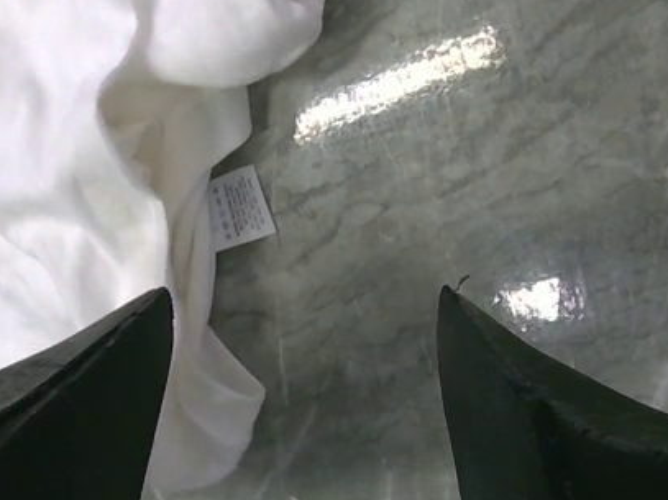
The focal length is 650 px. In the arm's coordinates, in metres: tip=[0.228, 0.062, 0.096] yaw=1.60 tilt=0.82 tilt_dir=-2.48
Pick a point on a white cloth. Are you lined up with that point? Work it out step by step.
White cloth: pixel (18, 97)
Going straight down, the gripper lands at: (448, 227)
Gap right in the picture ≈ -0.154 m
Gap up in the picture ≈ 0.044 m
Picture right, in the arm's axes = (cos(yaw), sin(yaw)) = (cos(1.60), sin(1.60)) = (-0.029, 1.000)
Picture up, in the arm's axes = (-sin(yaw), cos(yaw)) = (-1.000, -0.029)
Move = gap right * picture right + gap up * picture up = -0.154 * (-0.029, 1.000) + 0.044 * (-1.000, -0.029) = (-0.040, -0.155) m
Target = tip + move = (0.228, 0.062) + (-0.040, -0.155) = (0.188, -0.093) m
Distance to move = sqrt((-0.040)^2 + (-0.155)^2) = 0.160 m
Lined up (within 0.02 m)? 0.160 >= 0.02, so no
